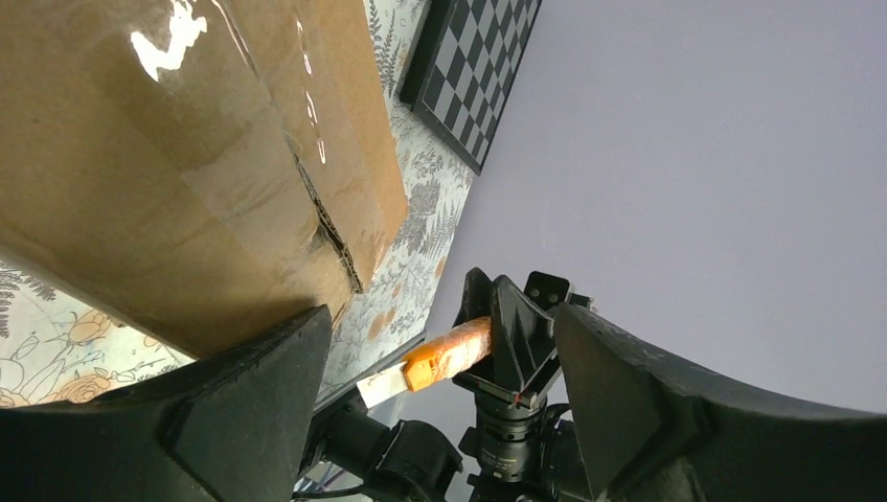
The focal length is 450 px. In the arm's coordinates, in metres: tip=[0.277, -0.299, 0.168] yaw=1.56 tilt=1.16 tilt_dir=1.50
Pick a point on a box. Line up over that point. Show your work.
Box: pixel (204, 201)
Spot straight below the gripper: (343, 274)
Offset right in the image ≈ -0.029 m
Offset up in the image ≈ 0.064 m
Image right, in the arm's axes = (cos(yaw), sin(yaw)) = (cos(1.56), sin(1.56)) = (0.011, 1.000)
Image up, in the arm's axes = (-sin(yaw), cos(yaw)) = (-1.000, 0.011)
Move = offset right * image right + offset up * image up = -0.029 * (0.011, 1.000) + 0.064 * (-1.000, 0.011) = (-0.064, -0.028) m
Goal = tip + move = (0.277, -0.299) + (-0.064, -0.028) = (0.213, -0.327) m
Length of the move = sqrt((-0.064)^2 + (-0.028)^2) = 0.070 m
Lined up before the move (within 0.02 m)? 0.070 >= 0.02, so no
